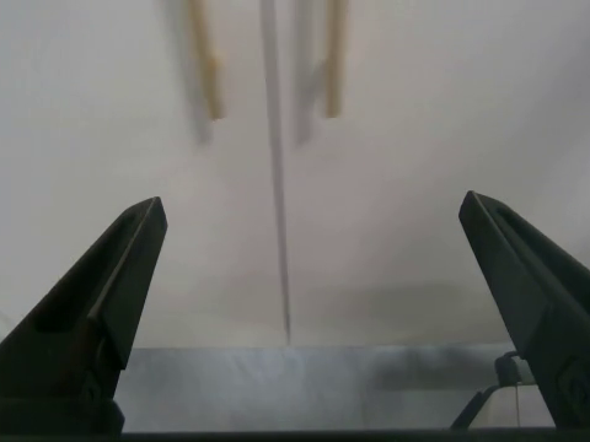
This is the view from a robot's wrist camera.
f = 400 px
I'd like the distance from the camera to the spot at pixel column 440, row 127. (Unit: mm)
320 mm
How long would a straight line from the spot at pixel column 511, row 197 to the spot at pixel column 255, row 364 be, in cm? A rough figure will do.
58 cm
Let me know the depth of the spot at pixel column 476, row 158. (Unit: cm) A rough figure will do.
35 cm
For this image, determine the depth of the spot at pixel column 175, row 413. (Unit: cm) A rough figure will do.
73 cm
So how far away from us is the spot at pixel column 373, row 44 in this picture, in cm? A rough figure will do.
27 cm
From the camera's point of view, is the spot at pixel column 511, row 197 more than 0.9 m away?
no
